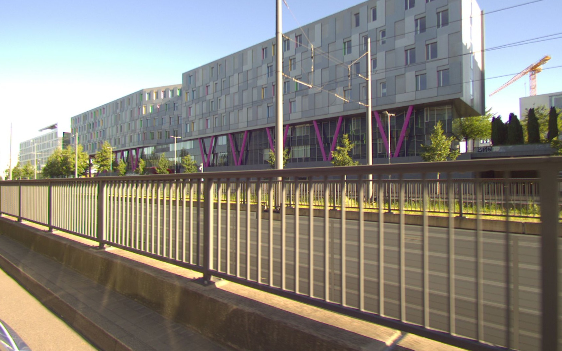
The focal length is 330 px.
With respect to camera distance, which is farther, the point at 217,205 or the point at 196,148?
the point at 196,148

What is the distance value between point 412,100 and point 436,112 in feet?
21.1

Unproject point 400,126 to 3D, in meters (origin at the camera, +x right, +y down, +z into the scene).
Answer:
(17.09, -6.88, 48.02)

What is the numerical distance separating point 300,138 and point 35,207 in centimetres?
5299

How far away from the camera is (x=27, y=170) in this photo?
251 feet

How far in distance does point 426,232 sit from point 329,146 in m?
46.5

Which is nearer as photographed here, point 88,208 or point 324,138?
point 88,208

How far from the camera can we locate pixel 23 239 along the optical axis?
6.75 m

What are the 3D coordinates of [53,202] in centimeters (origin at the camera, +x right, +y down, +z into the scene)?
(-424, 48, 605)

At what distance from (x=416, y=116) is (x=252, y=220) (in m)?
39.8

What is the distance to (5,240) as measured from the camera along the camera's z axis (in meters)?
7.56

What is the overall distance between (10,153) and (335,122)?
4825 centimetres

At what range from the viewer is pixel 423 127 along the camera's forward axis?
45966 mm

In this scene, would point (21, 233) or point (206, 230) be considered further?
point (206, 230)

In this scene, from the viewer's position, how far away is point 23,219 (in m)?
7.45

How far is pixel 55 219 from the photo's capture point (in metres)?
5.91

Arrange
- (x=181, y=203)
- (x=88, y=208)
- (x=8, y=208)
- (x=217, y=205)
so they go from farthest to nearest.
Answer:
1. (x=181, y=203)
2. (x=217, y=205)
3. (x=8, y=208)
4. (x=88, y=208)

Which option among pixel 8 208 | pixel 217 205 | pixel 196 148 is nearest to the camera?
pixel 8 208

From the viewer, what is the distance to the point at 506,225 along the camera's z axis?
26.6 feet

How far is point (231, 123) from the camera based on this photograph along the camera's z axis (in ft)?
225

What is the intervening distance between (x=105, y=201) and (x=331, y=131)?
52133mm

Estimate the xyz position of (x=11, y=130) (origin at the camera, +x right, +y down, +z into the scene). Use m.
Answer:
(-38.43, -6.28, 46.00)

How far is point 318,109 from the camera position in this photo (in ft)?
179
